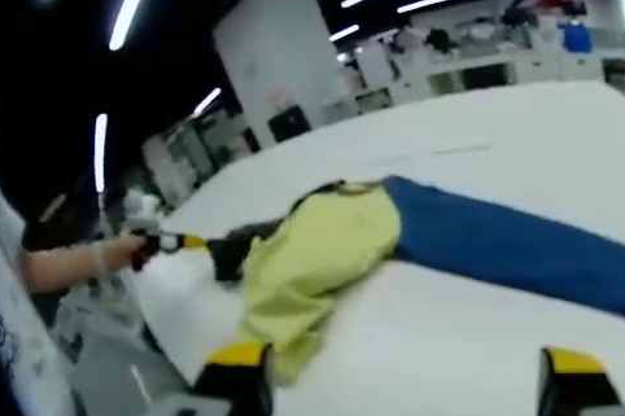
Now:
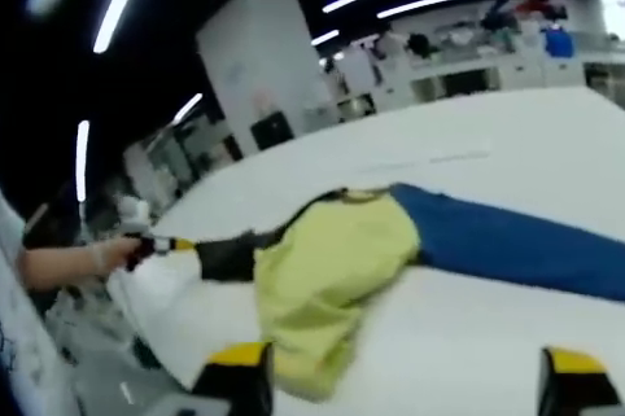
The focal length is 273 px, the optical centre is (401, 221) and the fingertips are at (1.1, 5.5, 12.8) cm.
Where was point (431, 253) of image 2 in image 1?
[410, 247]
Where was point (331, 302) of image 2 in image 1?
[302, 291]
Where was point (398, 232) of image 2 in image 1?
[383, 225]
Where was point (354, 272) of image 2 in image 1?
[332, 263]
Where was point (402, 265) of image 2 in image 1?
[379, 258]
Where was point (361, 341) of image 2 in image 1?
[331, 331]
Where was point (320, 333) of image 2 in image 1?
[287, 321]
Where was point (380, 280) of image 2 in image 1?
[356, 272]
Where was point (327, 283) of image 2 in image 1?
[301, 272]
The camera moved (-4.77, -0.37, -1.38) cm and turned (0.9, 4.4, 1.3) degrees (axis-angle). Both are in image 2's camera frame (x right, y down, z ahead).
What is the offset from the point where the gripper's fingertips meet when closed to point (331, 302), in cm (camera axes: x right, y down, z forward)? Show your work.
Match in image 1: (302, 291)
Lens distortion: small
Without the rotation = (302, 291) rotated by (-0.9, -4.4, -1.3) degrees = (279, 300)
Parallax in x = 279 - 331 = -52 px
Pixels from centre = 279 - 401 = -122 px
Depth = (focal length · move right - pixels from centre · move ahead) / parallax = (273 · (-4.77) - (-122) · (-1.38)) / (-52) = (-1302.21 - 168.36) / (-52) = -1470.57 / (-52) = 28.3 cm
Right of the camera ≈ -7.7 cm
Down from the camera ≈ 8.9 cm
Offset = (right, down, depth) - fingertips = (-7.7, 8.9, 28.3) - (1.1, 5.5, 12.8) = (-8.8, 3.4, 15.5) cm
Would the fingertips close on that exact spot? no
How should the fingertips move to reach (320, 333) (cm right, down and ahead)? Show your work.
Match in image 1: (287, 321)
Lens distortion: too large to triangulate
Depth ≈ 25.6 cm
Right of the camera ≈ -8.3 cm
Down from the camera ≈ 11.6 cm
Offset = (right, down, depth) - fingertips = (-8.3, 11.6, 25.6) - (1.1, 5.5, 12.8) = (-9.4, 6.1, 12.8) cm
Would the fingertips close on that exact spot? no
